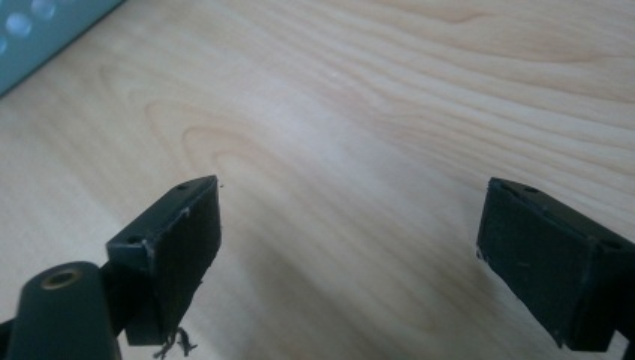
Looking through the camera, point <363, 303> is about 10.4 centimeters away.
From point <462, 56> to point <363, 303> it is 11.4 centimeters.
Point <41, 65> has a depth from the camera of 18.4 centimeters.
